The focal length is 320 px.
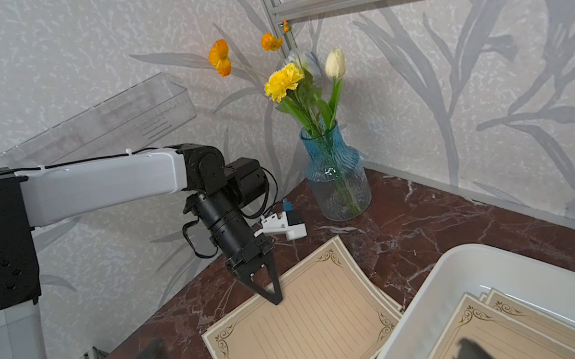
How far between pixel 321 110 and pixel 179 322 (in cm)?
49.5

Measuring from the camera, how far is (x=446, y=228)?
0.582m

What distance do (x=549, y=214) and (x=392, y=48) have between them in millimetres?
389

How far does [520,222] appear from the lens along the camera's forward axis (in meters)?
0.526

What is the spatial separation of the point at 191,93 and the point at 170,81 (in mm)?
51

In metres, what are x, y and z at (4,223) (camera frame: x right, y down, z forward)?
(-0.270, 0.039, 0.332)

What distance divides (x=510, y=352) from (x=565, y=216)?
26.6 centimetres

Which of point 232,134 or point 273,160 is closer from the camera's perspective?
point 232,134

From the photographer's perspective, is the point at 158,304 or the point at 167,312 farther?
the point at 158,304

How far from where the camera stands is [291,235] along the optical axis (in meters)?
0.551

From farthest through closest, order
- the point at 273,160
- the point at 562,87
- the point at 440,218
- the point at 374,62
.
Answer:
1. the point at 273,160
2. the point at 374,62
3. the point at 440,218
4. the point at 562,87

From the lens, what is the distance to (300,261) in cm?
64.8

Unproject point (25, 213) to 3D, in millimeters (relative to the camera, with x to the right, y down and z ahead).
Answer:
(-260, 30, 344)

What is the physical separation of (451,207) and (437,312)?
0.764ft

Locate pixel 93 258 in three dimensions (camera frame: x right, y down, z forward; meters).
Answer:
(-0.399, 0.151, 0.709)

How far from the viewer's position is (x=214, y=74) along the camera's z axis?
0.750m

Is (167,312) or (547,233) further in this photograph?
(167,312)

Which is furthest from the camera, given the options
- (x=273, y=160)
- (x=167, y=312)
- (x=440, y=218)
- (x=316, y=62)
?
(x=273, y=160)

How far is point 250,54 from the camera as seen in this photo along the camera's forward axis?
0.783 m

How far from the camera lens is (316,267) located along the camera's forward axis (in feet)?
2.115

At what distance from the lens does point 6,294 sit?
0.339 metres

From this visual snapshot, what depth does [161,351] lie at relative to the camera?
98 millimetres

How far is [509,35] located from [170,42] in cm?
61.6
